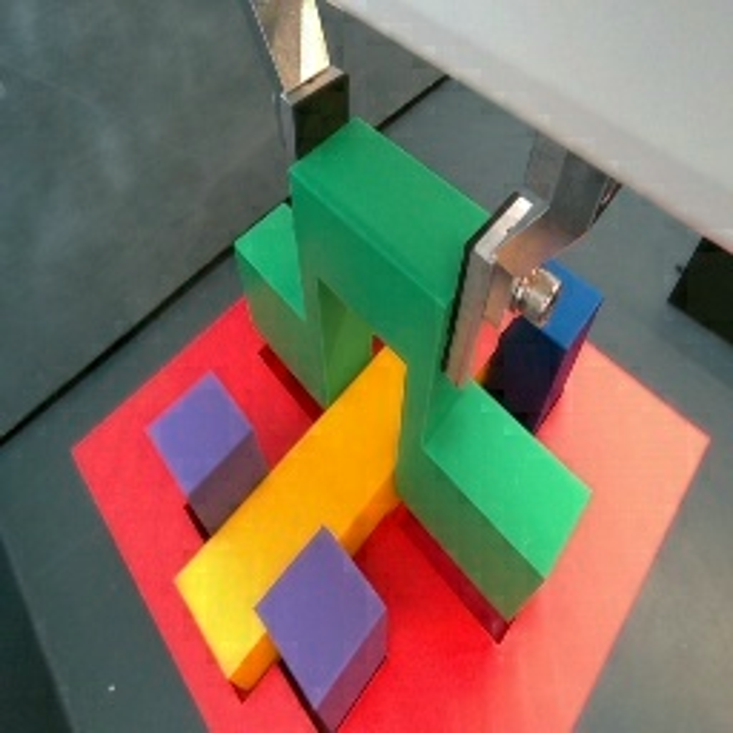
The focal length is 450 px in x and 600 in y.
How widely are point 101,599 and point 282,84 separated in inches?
9.13

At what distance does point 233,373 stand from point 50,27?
0.231 metres

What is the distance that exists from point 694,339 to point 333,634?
311mm

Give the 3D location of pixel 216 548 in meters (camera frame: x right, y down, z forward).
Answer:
(-0.056, 0.053, 0.177)

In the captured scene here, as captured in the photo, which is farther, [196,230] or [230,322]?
[196,230]

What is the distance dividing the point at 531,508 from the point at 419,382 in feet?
0.176

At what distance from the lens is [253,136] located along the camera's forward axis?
0.373 m

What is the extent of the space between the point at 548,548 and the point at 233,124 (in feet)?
1.096

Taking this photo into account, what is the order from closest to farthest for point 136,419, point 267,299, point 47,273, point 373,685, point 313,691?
1. point 313,691
2. point 373,685
3. point 267,299
4. point 136,419
5. point 47,273

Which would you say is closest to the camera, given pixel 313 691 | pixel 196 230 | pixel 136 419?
pixel 313 691

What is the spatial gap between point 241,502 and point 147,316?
209mm

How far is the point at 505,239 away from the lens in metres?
0.109

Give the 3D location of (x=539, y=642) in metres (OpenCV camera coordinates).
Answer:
(0.074, 0.084, 0.182)

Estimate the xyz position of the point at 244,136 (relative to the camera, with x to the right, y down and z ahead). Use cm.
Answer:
(-9.3, -14.5, 36.9)

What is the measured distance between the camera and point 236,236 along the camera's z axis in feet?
1.205

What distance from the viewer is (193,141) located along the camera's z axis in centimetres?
35.0

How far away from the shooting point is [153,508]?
8.49 inches

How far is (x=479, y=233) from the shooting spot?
11.3cm

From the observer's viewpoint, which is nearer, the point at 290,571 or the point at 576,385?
the point at 290,571

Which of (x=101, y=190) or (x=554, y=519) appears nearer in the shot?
(x=554, y=519)

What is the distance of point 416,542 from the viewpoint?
0.211 meters

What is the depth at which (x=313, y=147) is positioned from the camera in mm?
153

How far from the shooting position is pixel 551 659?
0.179m
